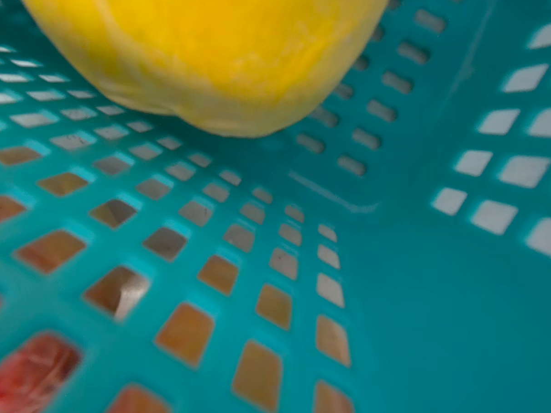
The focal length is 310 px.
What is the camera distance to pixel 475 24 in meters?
0.100

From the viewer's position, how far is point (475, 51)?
100mm

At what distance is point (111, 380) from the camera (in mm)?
36

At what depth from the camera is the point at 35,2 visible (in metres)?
0.055

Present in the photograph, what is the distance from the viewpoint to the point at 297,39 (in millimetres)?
56

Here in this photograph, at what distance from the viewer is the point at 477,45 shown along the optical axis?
10.0cm

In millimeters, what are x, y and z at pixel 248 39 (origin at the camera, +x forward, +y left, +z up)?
(53, 5, 27)

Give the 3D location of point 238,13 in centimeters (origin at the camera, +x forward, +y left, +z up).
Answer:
(5.0, 0.6, 3.0)

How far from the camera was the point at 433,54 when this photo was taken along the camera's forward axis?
102 millimetres

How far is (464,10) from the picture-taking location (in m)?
0.100

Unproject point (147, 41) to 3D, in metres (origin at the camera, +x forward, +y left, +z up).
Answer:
(0.053, 0.023, 0.028)

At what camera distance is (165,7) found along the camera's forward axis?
4.9cm
